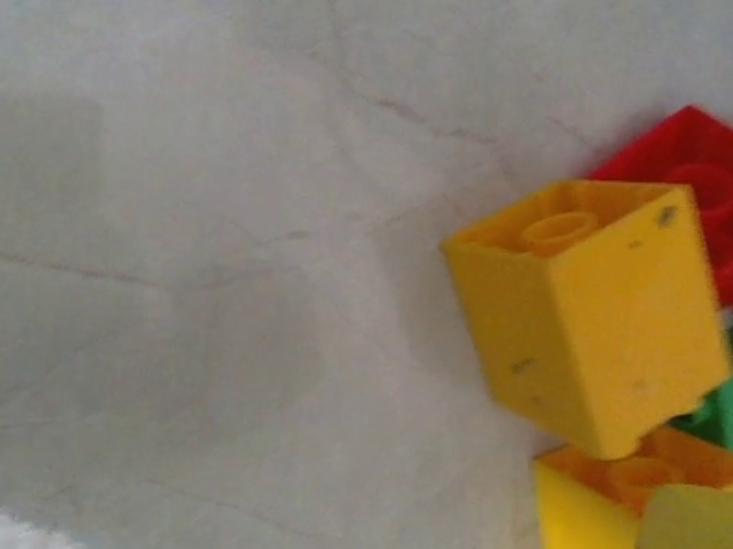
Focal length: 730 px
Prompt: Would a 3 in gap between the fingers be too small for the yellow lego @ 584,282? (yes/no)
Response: no

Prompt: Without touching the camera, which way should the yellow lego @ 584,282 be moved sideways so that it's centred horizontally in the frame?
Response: left

